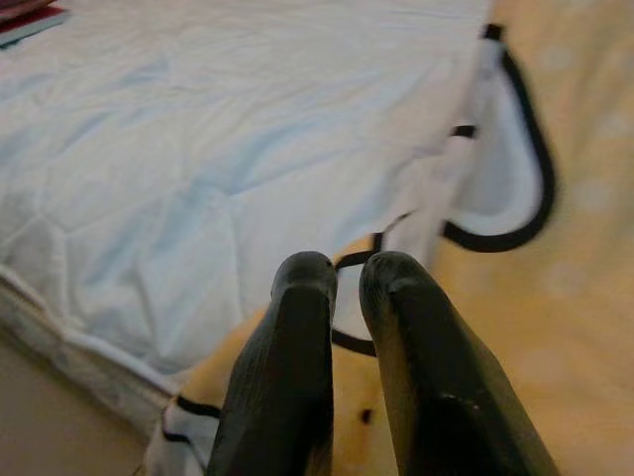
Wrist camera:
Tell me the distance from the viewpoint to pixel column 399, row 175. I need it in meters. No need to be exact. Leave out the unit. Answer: 0.22
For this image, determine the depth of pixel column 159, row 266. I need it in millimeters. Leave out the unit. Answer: 229
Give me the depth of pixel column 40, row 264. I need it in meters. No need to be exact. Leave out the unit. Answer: 0.26
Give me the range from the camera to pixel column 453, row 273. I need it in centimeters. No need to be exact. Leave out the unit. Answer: 13
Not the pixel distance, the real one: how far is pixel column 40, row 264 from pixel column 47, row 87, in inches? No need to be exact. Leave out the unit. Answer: 9
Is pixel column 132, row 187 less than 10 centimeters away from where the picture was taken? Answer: No.
